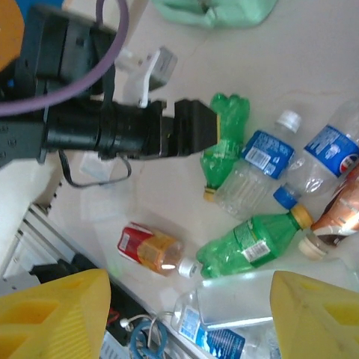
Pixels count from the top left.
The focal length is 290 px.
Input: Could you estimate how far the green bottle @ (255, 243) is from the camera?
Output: 0.365 metres
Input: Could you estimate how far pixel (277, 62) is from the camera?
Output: 0.467 metres
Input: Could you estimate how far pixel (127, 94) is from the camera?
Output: 0.342 metres
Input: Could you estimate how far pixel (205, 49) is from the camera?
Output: 0.548 metres
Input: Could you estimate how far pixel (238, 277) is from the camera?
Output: 0.342 metres
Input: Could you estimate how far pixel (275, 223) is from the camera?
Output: 0.372 metres
